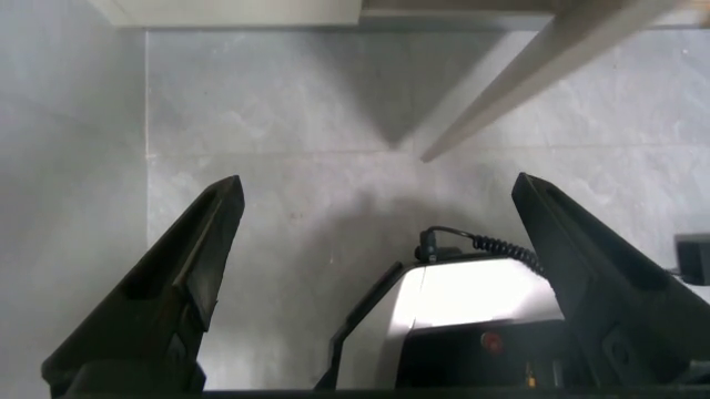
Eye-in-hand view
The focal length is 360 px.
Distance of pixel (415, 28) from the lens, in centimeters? 75.6
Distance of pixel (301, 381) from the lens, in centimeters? 73.4
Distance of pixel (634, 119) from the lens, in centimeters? 81.2
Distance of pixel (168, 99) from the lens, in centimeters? 73.1
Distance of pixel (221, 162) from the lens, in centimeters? 73.6
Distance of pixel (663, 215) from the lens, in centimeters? 81.9
